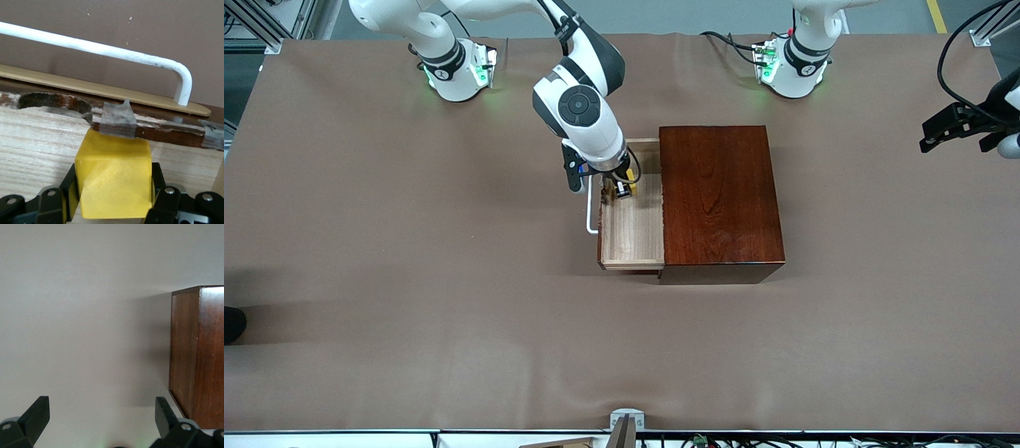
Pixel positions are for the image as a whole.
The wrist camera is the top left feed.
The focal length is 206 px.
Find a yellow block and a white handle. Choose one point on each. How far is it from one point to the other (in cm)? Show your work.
Yellow block: pixel (112, 179), depth ≈ 13.8 cm
White handle: pixel (90, 46), depth ≈ 13.0 cm
Gap in the image plane ≈ 8.9 cm
Depth gap = 13.8 - 13.0 = 0.8 cm
Straight-line distance = √(gap in the image plane² + depth gap²) = √(8.9² + 0.8²) = 8.9 cm
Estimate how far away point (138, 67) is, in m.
0.289
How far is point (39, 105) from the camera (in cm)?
12.0
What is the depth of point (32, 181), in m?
0.197
